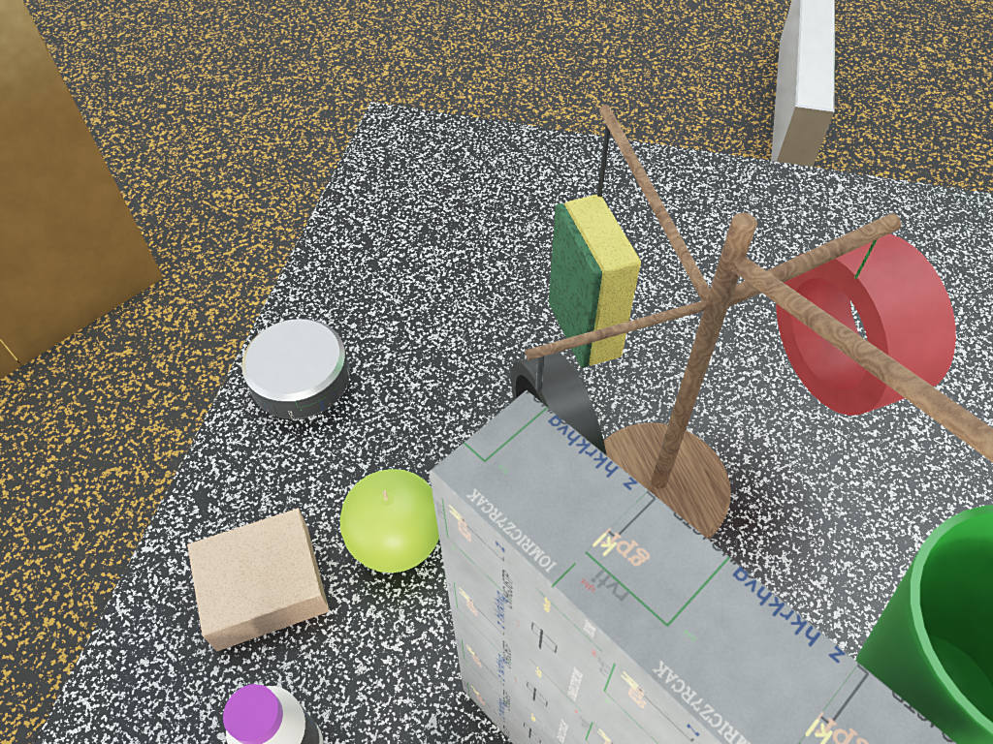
The box located at (256, 579) and the bottle located at (268, 718): distance? -> 13.0cm
How far does the camera sit from the sponge located at (592, 276)? -> 54.5cm
What's the distance to the box located at (256, 579) from the camera position? -> 56.7cm
How far apart are the sponge located at (592, 276) and the spot at pixel (738, 653) in real space, point to point? -> 32.1cm
Which is at less depth: the bottle located at (268, 718) or the spot at pixel (800, 326)? -> The bottle located at (268, 718)
Please give distance of the spot at pixel (811, 331) from the spot at pixel (450, 24). -> 214.2cm
Work out how far the spot at pixel (450, 24) is from the camera's viewpoint. -> 243.3cm
Camera-to-spot at pixel (268, 410) range? -> 67.8cm
